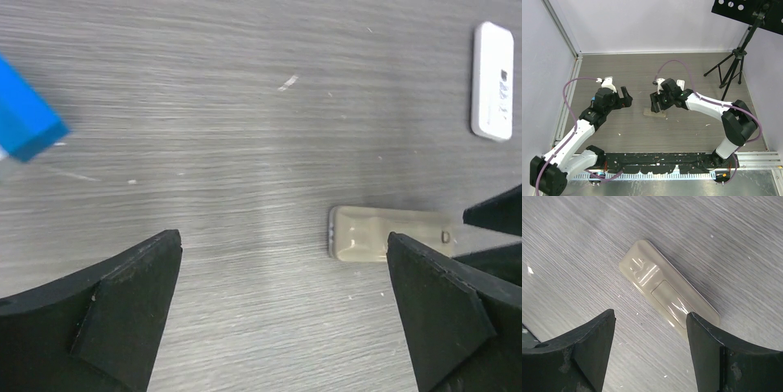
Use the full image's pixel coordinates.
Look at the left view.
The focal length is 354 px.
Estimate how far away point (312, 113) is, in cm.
32.7
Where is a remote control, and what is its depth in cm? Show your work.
Location: (492, 80)
Edges: (472, 81), (513, 82)
Span in the image = √((513 - 472)² + (82 - 81)²) = 41 px
Real span ≈ 4.5 cm
Depth = focal length × real span / span in the image = 354 × 4.5 / 41 = 38.9 cm
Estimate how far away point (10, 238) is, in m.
0.238
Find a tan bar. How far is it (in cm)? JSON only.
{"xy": [368, 234], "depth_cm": 30.8}
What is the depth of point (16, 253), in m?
0.239
